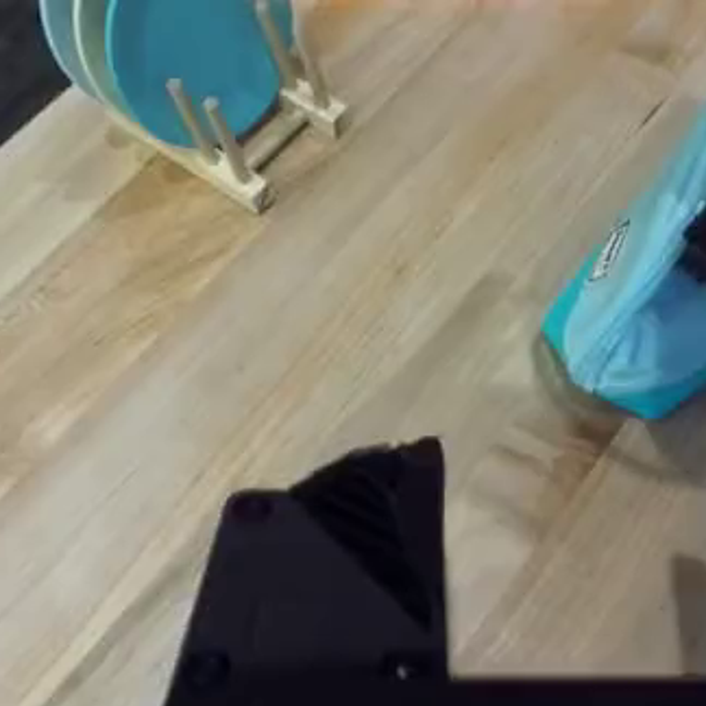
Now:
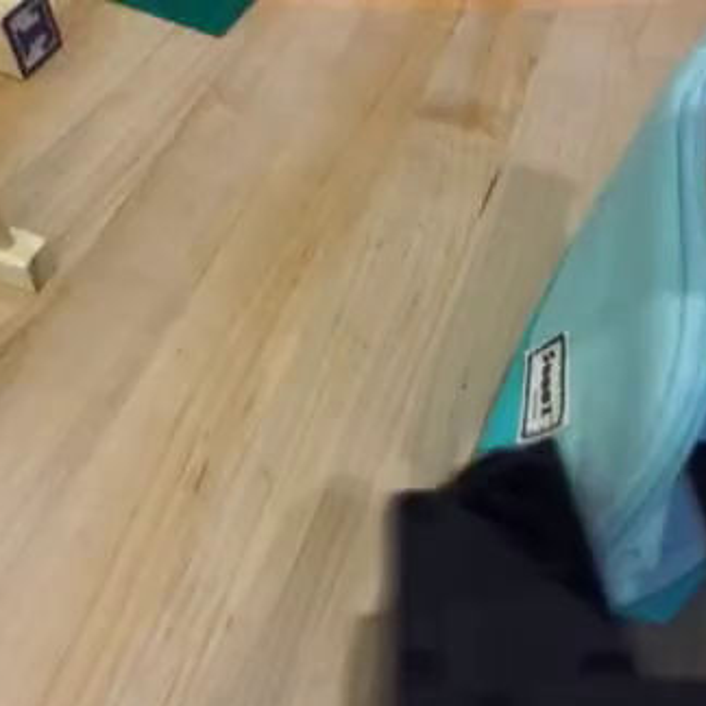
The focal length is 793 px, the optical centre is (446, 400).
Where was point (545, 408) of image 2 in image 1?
[605, 265]
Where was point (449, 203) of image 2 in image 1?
[617, 119]
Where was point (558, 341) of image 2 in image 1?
[626, 224]
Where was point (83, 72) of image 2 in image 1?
out of view
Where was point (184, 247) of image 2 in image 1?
[428, 124]
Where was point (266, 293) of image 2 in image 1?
[471, 163]
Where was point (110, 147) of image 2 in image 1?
[399, 47]
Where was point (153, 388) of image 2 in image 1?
[388, 211]
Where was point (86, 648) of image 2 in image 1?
[321, 343]
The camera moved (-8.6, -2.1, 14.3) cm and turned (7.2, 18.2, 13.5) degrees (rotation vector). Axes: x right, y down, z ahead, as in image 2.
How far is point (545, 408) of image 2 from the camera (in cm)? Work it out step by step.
In image 1: (605, 265)
Lens distortion: small
With the camera's turn undone = (605, 265) rotated by (-7.2, -18.2, -13.5) degrees = (329, 363)
Shift in x = 329 - 545 = -216 px
Pixels from centre = 329 - 446 = -117 px
Depth = (focal length × move right - pixels from centre × move ahead) / shift = (793 × (-8.6) - (-117) × 14.3) / (-216) = (-6819.8 - (-1673.1)) / (-216) = -5146.7 / (-216) = 23.8 cm
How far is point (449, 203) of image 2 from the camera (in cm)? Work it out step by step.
In image 1: (617, 119)
Lens distortion: small
With the camera's turn undone = (617, 119) rotated by (-7.2, -18.2, -13.5) degrees = (307, 227)
Shift in x = 307 - 449 = -142 px
Pixels from centre = 307 - 446 = -139 px
Depth = (focal length × move right - pixels from centre × move ahead) / shift = (793 × (-8.6) - (-139) × 14.3) / (-142) = (-6819.8 - (-1987.7)) / (-142) = -4832.1 / (-142) = 34.0 cm
